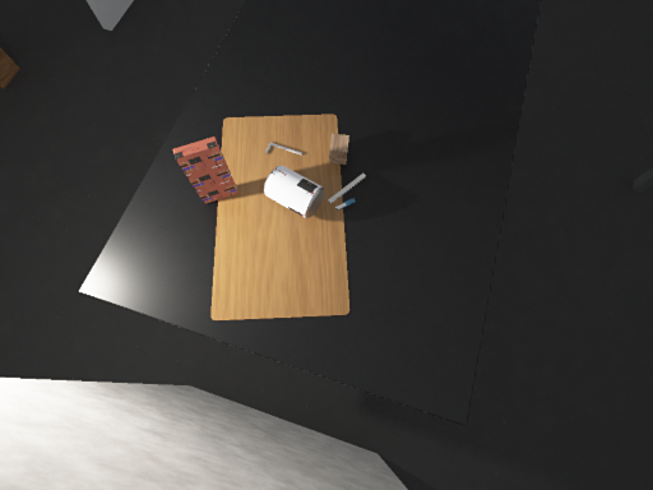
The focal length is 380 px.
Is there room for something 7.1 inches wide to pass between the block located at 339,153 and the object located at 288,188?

No.

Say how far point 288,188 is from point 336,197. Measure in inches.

4.7

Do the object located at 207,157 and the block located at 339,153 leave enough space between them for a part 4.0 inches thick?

Yes.

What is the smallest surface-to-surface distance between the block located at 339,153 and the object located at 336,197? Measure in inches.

1.7

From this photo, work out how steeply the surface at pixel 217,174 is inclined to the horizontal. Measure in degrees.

90

